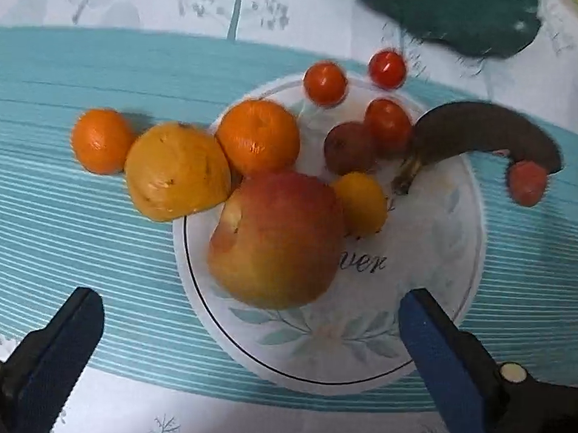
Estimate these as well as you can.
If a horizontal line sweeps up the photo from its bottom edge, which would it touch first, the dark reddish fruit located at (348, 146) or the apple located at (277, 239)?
the apple
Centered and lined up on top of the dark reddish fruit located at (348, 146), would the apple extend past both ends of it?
yes
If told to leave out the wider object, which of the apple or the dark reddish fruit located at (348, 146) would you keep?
the dark reddish fruit
